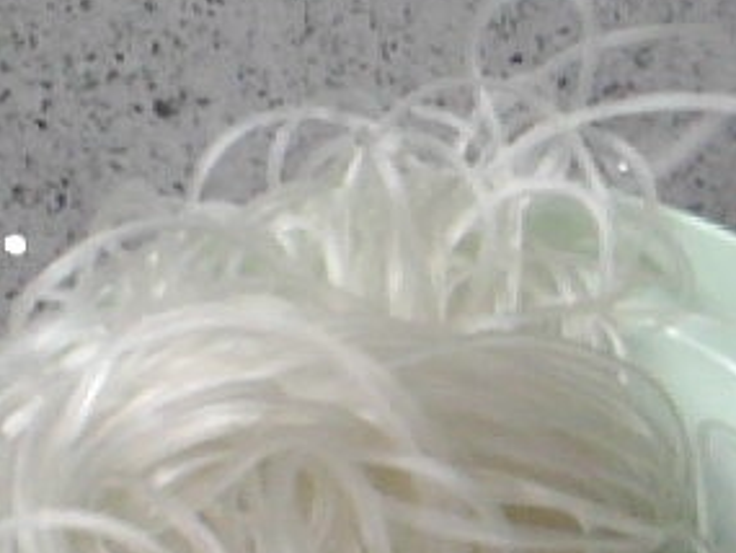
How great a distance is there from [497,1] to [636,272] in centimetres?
7.1

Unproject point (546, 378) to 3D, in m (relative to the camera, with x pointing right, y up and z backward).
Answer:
(0.023, -0.013, -0.162)

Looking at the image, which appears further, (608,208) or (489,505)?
(608,208)

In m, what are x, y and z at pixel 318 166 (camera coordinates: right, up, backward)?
(-0.009, 0.021, -0.245)

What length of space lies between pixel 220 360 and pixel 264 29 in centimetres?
12.3

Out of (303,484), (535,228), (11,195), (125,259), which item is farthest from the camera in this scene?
(11,195)

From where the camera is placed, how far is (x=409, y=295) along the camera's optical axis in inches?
6.78

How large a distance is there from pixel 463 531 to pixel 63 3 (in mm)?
165

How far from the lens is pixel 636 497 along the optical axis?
16.4cm

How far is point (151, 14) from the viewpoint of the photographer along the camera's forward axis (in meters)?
0.262

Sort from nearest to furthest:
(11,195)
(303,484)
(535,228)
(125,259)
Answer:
(303,484)
(125,259)
(535,228)
(11,195)

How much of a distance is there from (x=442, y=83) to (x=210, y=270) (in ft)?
0.290

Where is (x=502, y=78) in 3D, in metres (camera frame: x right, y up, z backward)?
(0.026, 0.039, -0.252)

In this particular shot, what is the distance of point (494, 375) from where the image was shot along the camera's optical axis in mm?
159

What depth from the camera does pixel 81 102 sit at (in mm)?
255

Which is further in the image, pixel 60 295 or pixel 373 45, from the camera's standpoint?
pixel 373 45

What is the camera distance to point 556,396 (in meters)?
0.162

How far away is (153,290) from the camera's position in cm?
17.8

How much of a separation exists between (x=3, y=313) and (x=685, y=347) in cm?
12.4

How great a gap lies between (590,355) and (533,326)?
0.58 inches

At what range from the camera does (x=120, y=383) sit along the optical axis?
15.8cm

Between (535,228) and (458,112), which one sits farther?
(458,112)

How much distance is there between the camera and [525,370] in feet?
0.529
